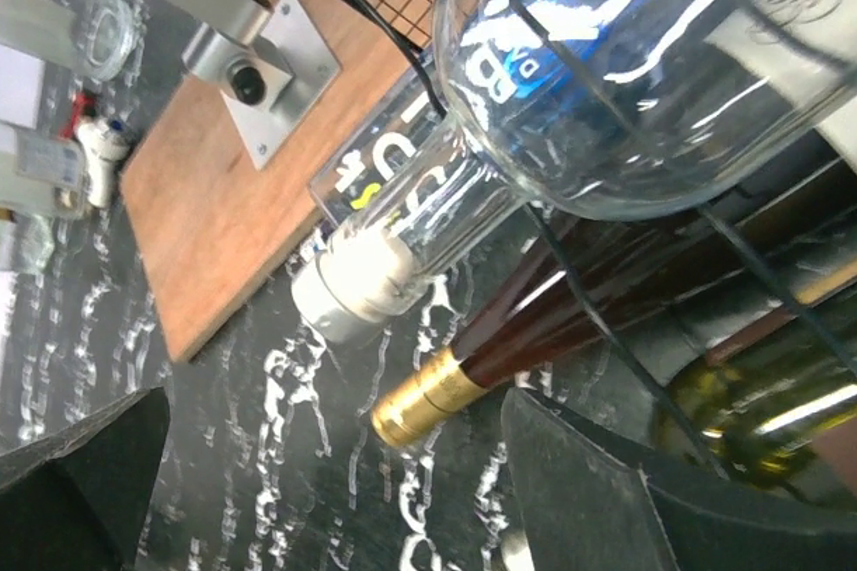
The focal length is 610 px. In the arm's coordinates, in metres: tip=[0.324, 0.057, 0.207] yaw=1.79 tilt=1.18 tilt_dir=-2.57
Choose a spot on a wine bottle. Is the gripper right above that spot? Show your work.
Wine bottle: at (788, 417)
Spot straight below the gripper: (591, 407)
Gap right in the image ≈ 0.084 m
Gap up in the image ≈ -0.006 m
Image right, in the arm's axes = (cos(yaw), sin(yaw)) = (cos(1.79), sin(1.79)) = (-0.217, 0.976)
Image up, in the arm's axes = (-sin(yaw), cos(yaw)) = (-0.976, -0.217)
Move = gap right × image right + gap up × image up = 0.084 × (-0.217, 0.976) + (-0.006) × (-0.976, -0.217) = (-0.012, 0.083) m
Target = tip + move = (0.324, 0.057) + (-0.012, 0.083) = (0.312, 0.140) m
Distance to move = √((-0.012)² + 0.083²) = 0.084 m
Lined up (within 0.02 m)? 0.084 ≥ 0.02, so no
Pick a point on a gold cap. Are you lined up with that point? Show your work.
Gold cap: at (438, 389)
Spot straight below the gripper: (591, 407)
Gap right in the image ≈ -0.056 m
Gap up in the image ≈ 0.009 m
Image right, in the arm's axes = (cos(yaw), sin(yaw)) = (cos(1.79), sin(1.79)) = (-0.217, 0.976)
Image up, in the arm's axes = (-sin(yaw), cos(yaw)) = (-0.976, -0.217)
Move = gap right × image right + gap up × image up = -0.056 × (-0.217, 0.976) + 0.009 × (-0.976, -0.217) = (0.003, -0.057) m
Target = tip + move = (0.324, 0.057) + (0.003, -0.057) = (0.327, 0.000) m
Distance to move = √(0.003² + (-0.057)²) = 0.057 m
Lined up (within 0.02 m)? 0.057 ≥ 0.02, so no
